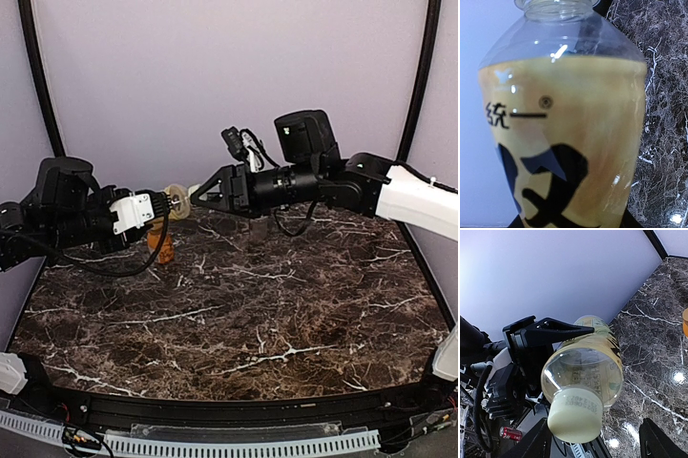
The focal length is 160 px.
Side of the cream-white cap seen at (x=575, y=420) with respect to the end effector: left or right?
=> left
